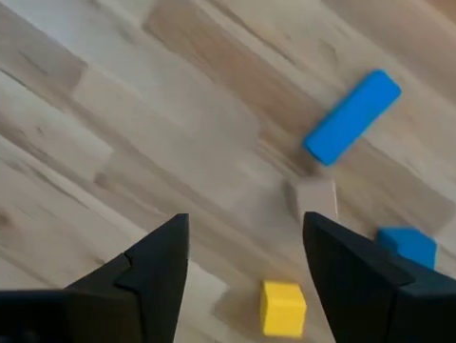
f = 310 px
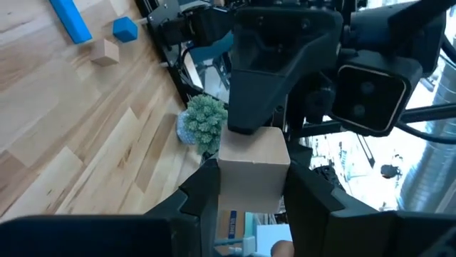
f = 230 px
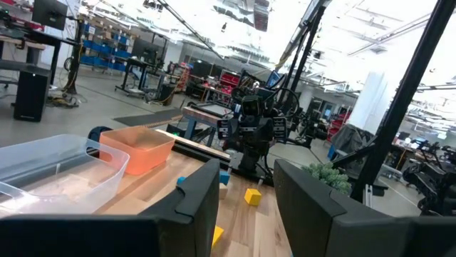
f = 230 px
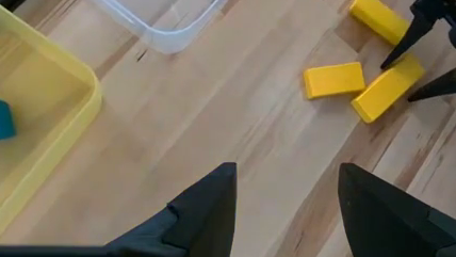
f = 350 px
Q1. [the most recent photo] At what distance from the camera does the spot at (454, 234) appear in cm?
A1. Roughly 6.1 cm from the viewpoint.

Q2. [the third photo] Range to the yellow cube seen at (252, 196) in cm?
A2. Around 57.7 cm.

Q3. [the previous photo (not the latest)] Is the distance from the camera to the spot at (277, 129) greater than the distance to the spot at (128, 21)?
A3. no

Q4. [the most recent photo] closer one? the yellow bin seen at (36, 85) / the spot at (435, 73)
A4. the yellow bin seen at (36, 85)

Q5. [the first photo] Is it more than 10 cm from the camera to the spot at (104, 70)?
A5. yes

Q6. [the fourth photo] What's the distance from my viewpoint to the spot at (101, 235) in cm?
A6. The spot at (101, 235) sits about 31.1 cm away.

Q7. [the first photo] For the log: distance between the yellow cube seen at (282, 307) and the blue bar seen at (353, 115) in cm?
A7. They're about 15.3 cm apart.

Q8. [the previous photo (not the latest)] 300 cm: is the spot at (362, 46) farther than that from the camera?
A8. yes

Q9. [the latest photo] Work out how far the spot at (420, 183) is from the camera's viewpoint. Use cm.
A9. I'd say 35.7 cm.

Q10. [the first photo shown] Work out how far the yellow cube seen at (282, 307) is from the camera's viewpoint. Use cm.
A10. 23.6 cm, roughly.

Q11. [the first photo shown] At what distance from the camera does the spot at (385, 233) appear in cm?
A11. Its depth is about 24.9 cm.

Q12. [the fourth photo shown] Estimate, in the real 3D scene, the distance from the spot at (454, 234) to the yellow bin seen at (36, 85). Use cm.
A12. I get 33.3 cm.

